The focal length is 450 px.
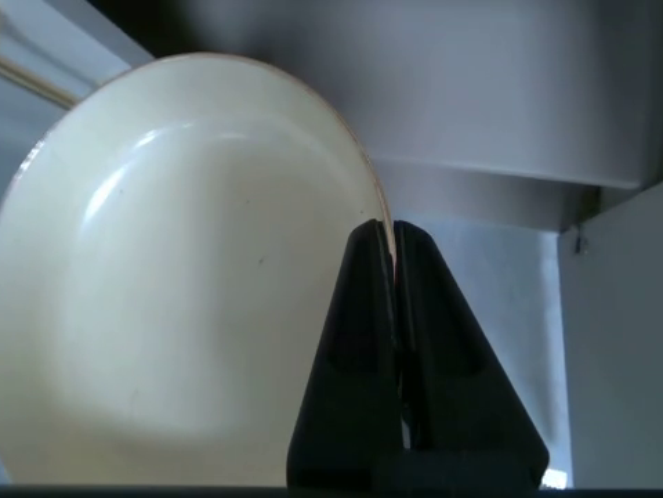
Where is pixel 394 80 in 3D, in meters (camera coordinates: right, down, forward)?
(0.057, -0.153, 0.407)

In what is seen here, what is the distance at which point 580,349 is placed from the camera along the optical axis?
58.1 cm

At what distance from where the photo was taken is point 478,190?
670 mm

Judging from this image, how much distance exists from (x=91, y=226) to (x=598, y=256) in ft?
1.709

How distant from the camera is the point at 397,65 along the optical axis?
40.7 centimetres

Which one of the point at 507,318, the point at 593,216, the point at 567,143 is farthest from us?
the point at 507,318

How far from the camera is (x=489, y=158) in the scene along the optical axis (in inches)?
14.70

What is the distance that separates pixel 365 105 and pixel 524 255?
51.0 centimetres

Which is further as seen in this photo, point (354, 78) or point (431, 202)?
point (431, 202)

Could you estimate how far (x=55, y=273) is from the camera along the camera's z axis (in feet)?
0.598

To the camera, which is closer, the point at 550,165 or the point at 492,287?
the point at 550,165

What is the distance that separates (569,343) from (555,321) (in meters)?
0.142

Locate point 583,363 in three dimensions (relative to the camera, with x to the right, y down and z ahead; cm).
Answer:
(32.9, 14.9, 56.9)

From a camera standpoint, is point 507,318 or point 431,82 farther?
point 507,318

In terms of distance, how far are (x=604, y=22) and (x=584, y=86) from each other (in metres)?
0.055

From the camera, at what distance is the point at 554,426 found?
747 millimetres

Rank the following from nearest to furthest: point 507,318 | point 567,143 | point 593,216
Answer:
point 567,143 → point 593,216 → point 507,318

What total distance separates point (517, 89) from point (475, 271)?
480mm

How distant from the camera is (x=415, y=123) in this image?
39.7cm

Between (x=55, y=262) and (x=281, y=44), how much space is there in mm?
336

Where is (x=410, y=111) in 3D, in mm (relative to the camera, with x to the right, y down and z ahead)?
(71, -123, 399)

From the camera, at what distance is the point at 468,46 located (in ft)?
1.282

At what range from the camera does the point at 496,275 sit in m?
0.798
